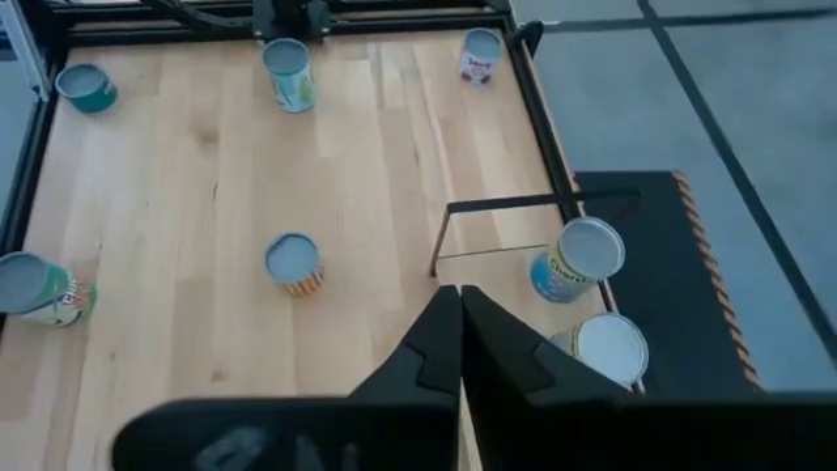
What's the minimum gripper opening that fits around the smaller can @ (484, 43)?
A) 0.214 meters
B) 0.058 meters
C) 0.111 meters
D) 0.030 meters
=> B
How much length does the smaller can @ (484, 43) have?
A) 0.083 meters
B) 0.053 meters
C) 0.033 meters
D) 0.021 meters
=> A
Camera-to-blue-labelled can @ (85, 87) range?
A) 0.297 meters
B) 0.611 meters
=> B
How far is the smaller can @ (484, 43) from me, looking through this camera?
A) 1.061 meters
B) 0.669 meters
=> B
